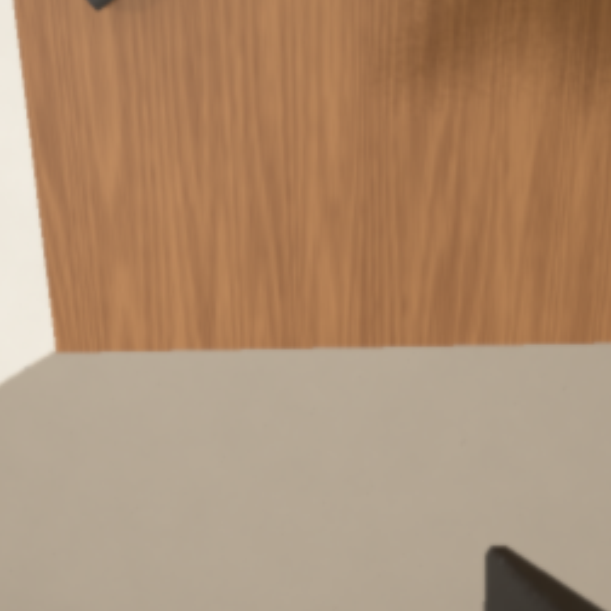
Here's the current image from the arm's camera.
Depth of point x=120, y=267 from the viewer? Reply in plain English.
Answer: Around 1.6 ft.
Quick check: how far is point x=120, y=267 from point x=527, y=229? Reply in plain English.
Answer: Estimated: 0.6 ft.
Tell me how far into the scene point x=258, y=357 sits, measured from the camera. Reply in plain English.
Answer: Somewhere near 4.4 ft.
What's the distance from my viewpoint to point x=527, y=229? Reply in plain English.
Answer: 1.6 ft, roughly.
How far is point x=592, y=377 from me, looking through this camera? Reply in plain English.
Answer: 4.4 ft.
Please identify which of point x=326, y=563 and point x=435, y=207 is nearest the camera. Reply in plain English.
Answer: It's point x=435, y=207.
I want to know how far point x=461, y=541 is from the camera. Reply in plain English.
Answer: About 4.8 ft from the camera.
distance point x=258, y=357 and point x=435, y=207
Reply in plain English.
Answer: 2.9 ft
